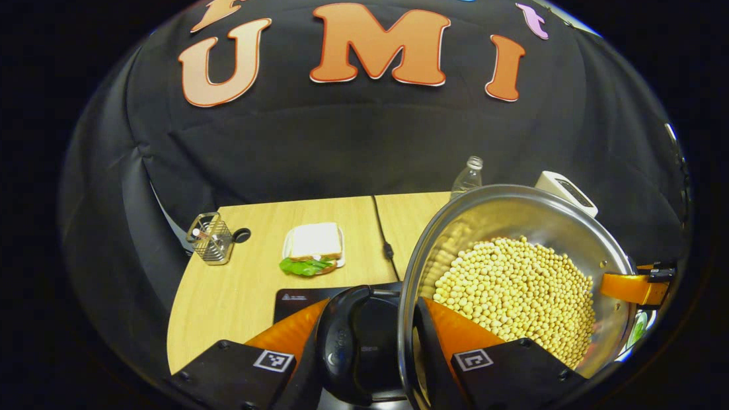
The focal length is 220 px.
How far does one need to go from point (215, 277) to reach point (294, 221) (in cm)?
20.3

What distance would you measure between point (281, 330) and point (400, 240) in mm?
305

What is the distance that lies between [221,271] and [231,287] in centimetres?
4.7

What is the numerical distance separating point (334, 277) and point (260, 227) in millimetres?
205

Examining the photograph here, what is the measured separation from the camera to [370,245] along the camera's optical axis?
36.0cm

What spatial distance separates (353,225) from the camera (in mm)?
406

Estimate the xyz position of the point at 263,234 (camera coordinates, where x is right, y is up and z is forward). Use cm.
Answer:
(-19.8, -6.3, 37.7)

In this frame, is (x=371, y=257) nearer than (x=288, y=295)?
No

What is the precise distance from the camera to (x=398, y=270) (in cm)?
31.3

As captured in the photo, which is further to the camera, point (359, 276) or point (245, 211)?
point (245, 211)

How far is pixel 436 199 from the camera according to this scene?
1.597ft

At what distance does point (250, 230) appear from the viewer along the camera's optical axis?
386 mm

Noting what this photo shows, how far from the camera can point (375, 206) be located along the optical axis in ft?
1.51

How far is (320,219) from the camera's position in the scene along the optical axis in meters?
0.42

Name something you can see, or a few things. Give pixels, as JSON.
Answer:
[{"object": "wire basket", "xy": [212, 237]}, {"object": "cable", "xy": [382, 235]}, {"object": "black induction cooktop", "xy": [293, 298]}, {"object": "steel pot", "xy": [511, 215]}, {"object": "plate", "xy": [342, 259]}]

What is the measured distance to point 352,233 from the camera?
38.7cm

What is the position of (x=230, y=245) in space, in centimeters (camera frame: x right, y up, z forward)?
(-25.2, -8.4, 33.4)

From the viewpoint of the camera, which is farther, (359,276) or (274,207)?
(274,207)
